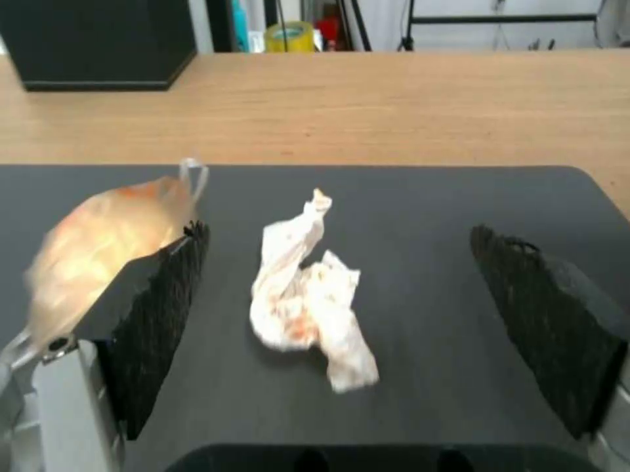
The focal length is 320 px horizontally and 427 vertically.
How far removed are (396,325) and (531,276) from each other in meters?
0.093

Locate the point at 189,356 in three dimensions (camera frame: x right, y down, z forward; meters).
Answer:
(-0.066, 0.048, 0.169)

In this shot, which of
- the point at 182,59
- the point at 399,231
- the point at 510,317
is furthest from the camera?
the point at 182,59

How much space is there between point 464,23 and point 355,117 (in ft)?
8.417

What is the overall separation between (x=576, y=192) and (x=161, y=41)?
466 millimetres

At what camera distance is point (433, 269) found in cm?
20.5

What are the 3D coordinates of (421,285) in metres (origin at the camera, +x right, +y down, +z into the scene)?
(0.066, 0.023, 0.197)

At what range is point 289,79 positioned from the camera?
400mm

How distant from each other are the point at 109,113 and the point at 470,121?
0.393 meters

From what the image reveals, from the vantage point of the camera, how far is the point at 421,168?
272mm

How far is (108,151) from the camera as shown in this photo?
1.013 ft

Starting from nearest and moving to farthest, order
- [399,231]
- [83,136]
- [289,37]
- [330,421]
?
1. [330,421]
2. [399,231]
3. [83,136]
4. [289,37]

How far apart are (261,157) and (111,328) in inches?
9.15

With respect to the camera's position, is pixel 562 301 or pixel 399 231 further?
pixel 399 231

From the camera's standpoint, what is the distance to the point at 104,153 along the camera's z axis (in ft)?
1.009

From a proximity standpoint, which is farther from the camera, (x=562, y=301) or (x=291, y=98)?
(x=291, y=98)

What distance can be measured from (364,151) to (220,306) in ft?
0.558

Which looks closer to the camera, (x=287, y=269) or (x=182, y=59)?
(x=287, y=269)

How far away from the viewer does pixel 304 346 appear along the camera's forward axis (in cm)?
17.2

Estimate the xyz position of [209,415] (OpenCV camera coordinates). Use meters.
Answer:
(-0.050, 0.064, 0.152)

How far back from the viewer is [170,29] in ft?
1.419

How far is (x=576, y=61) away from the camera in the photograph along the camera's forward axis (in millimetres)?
417

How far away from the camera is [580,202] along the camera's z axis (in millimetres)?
243
